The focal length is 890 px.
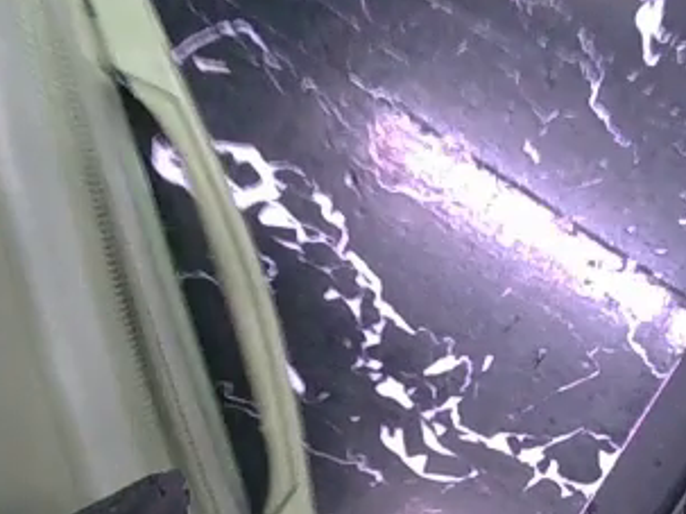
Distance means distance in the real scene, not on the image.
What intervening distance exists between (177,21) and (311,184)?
69mm

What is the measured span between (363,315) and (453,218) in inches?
1.88

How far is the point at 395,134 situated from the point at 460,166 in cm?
2.6

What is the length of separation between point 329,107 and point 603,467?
0.551 ft

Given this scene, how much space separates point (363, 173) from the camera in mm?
319

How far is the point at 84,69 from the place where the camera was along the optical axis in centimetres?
22.1

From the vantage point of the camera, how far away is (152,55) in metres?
0.236

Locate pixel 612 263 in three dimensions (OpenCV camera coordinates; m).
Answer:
(0.100, 0.002, 0.322)

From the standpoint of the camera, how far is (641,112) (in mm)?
319

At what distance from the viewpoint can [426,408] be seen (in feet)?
1.060

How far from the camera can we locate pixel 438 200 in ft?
1.048

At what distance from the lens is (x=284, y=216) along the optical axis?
319mm

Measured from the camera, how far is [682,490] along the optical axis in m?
0.329

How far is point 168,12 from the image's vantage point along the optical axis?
31.5 centimetres

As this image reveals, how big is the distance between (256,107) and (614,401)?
0.554 ft

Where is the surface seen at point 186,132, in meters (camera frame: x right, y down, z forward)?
(-0.039, -0.031, 0.239)

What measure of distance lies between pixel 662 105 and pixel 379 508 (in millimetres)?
182

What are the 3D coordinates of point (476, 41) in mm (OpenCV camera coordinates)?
(47, -74, 317)
